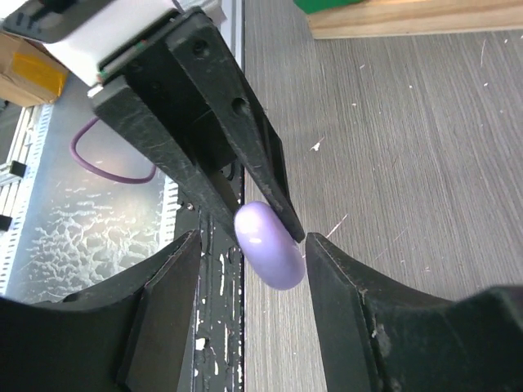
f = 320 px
Edge to edge, how wide is the lilac disc seen at 270,248? No need to be exact. Tell me briefly.
Looks like 24 mm.
What distance is the lilac disc seen at 270,248 from the camera at? No need to be exact. Tell me briefly.
I'd say 151 mm.
What would the lilac disc seen at 270,248 measure tip to tip? No need to be exact. Tell me briefly.
Approximately 48 mm.
